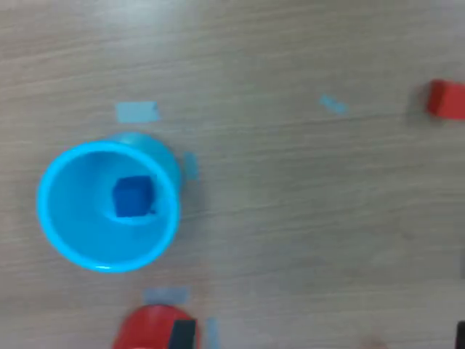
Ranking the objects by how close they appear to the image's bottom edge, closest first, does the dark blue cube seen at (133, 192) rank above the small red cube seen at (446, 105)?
yes

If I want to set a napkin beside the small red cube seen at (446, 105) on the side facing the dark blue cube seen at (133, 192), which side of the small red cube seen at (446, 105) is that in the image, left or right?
left

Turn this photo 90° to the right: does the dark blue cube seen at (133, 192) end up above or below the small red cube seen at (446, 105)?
above

